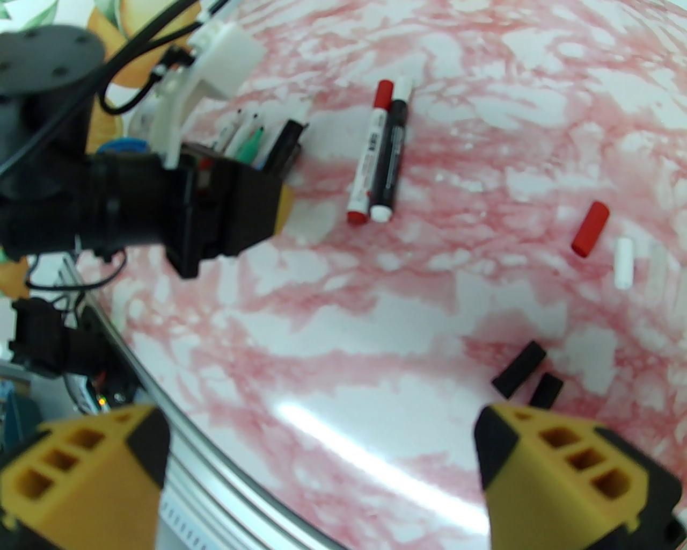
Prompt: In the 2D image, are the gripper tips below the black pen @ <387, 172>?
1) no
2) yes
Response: 2)

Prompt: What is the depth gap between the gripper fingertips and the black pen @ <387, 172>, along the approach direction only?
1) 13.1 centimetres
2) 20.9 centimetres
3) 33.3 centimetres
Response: 2)

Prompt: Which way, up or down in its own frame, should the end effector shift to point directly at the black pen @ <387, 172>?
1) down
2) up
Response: 2)

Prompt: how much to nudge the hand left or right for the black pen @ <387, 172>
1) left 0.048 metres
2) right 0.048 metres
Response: 2)

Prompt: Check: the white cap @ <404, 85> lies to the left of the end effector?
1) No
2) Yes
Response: 1)

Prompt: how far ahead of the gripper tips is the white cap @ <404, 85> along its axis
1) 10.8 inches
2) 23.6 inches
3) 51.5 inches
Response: 1)

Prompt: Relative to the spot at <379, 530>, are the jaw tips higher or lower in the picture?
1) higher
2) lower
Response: 1)

